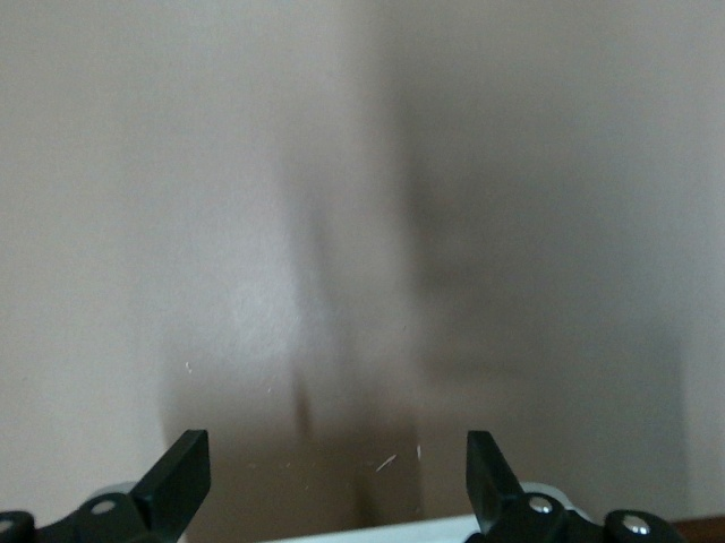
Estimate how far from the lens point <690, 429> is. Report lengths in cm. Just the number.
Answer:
30
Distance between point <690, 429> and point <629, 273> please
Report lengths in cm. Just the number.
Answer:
12
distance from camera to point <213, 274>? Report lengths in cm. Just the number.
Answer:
28
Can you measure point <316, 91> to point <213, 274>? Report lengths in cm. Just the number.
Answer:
13
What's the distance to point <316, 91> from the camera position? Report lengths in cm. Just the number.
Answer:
27
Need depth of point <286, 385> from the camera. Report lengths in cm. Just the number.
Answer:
29
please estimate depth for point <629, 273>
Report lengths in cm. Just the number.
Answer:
29
